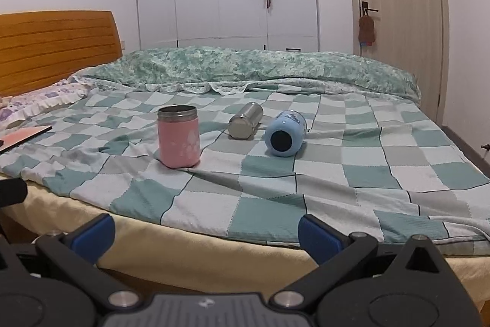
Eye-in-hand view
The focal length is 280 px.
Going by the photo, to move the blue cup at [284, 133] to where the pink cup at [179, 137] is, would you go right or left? Left
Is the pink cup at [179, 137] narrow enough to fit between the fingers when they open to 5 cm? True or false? False
